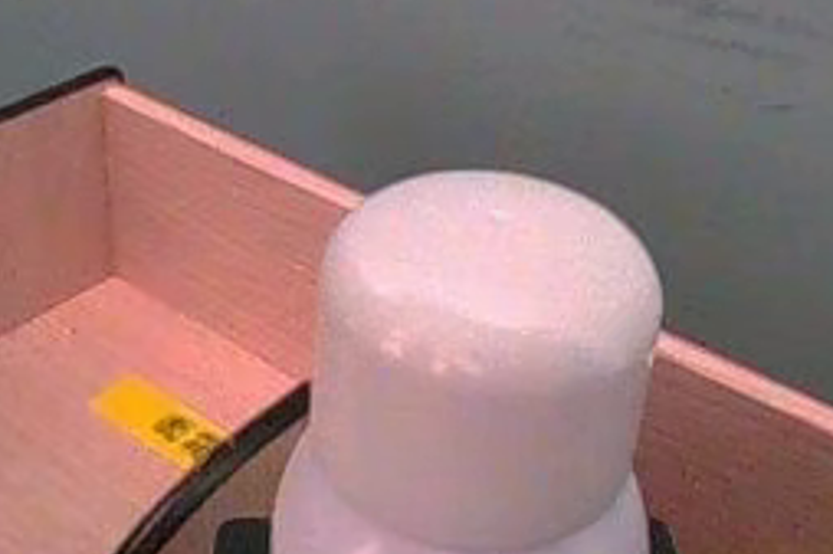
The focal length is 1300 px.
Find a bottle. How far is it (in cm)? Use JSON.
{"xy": [460, 516], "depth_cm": 11.8}
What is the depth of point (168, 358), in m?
0.302
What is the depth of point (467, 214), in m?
0.123
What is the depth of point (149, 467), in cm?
27.1
